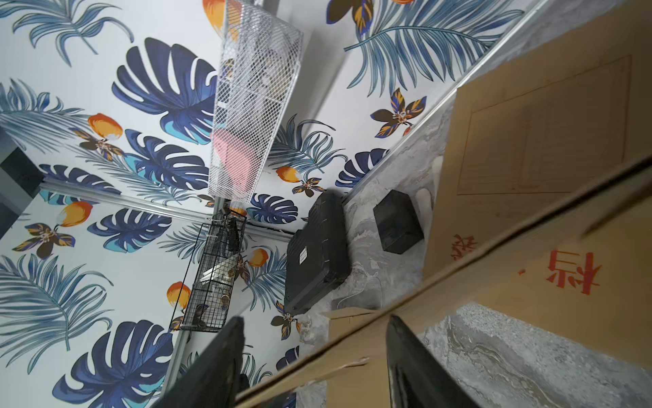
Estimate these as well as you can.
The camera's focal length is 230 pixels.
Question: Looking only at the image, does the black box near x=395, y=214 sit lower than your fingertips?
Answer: No

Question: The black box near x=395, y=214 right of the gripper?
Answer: Yes

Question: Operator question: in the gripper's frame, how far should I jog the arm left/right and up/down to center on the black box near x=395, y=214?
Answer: 154 mm right and 140 mm down

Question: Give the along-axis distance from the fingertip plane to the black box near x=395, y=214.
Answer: Roughly 334 mm

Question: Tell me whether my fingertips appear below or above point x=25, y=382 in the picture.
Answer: Above

